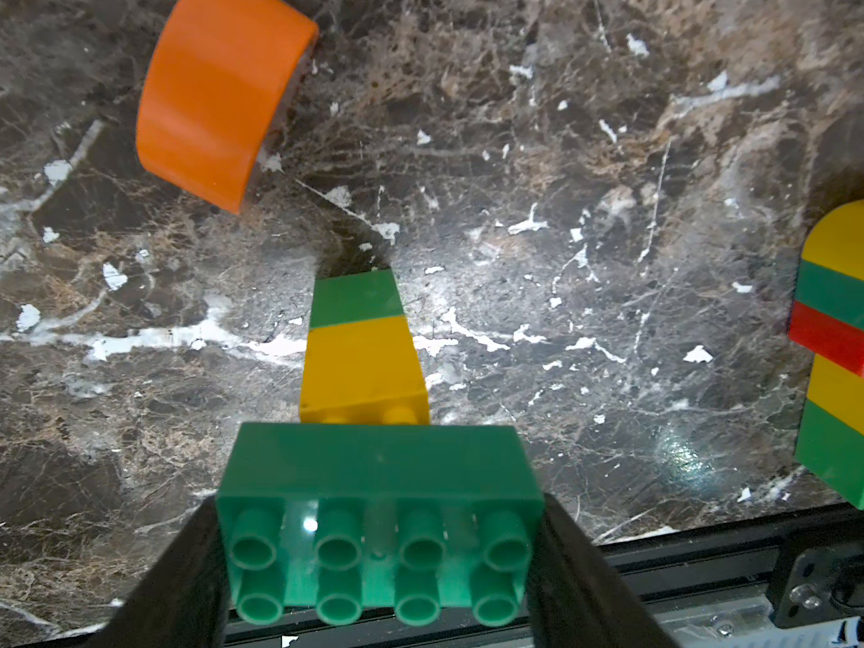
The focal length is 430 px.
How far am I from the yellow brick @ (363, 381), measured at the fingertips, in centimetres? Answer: Approximately 3.0 centimetres
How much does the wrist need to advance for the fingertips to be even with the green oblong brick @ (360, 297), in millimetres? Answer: Approximately 70 millimetres
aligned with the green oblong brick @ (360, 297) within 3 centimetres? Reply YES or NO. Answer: YES
